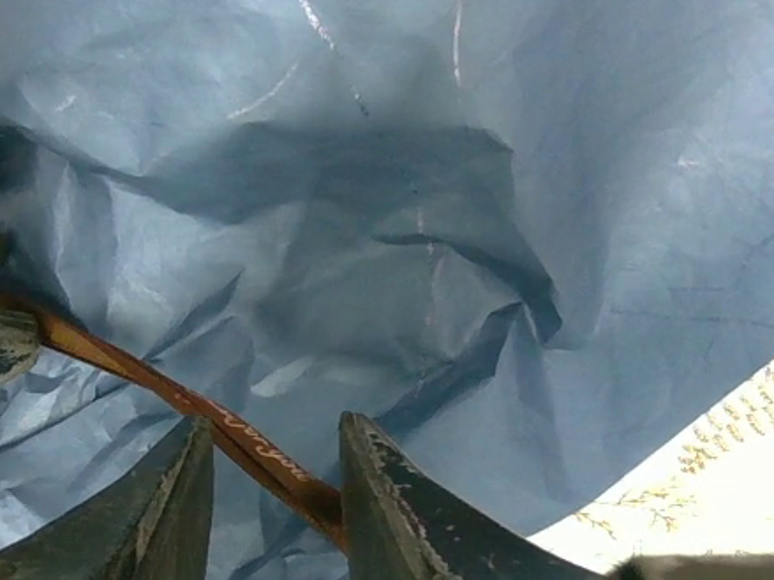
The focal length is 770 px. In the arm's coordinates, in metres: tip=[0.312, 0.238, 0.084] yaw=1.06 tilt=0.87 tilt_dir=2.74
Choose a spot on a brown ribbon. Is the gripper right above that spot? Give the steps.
Brown ribbon: pixel (279, 475)
Where the gripper would land: (284, 422)
Error right in the image ≈ 0.000 m
Error up in the image ≈ -0.009 m
Image right, in the arm's axes = (cos(yaw), sin(yaw)) = (cos(1.06), sin(1.06)) = (0.489, 0.872)
Image up, in the arm's axes = (-sin(yaw), cos(yaw)) = (-0.872, 0.489)
Move = error right × image right + error up × image up = 0.000 × (0.489, 0.872) + (-0.009) × (-0.872, 0.489) = (0.008, -0.004) m
Target = tip + move = (0.312, 0.238) + (0.008, -0.004) = (0.320, 0.234) m
Distance to move = √(0.008² + (-0.004)²) = 0.009 m
Lined up (within 0.02 m)? 0.009 < 0.02, so yes
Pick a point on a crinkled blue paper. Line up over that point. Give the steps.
Crinkled blue paper: pixel (455, 170)
Where the gripper would land: (284, 422)
Error right in the image ≈ 0.033 m
Error up in the image ≈ 0.047 m
Image right, in the arm's axes = (cos(yaw), sin(yaw)) = (cos(1.06), sin(1.06)) = (0.489, 0.872)
Image up, in the arm's axes = (-sin(yaw), cos(yaw)) = (-0.872, 0.489)
Move = error right × image right + error up × image up = 0.033 × (0.489, 0.872) + 0.047 × (-0.872, 0.489) = (-0.025, 0.052) m
Target = tip + move = (0.312, 0.238) + (-0.025, 0.052) = (0.287, 0.290) m
Distance to move = √((-0.025)² + 0.052²) = 0.058 m
Lined up before moving (within 0.02 m)? 0.058 ≥ 0.02, so no
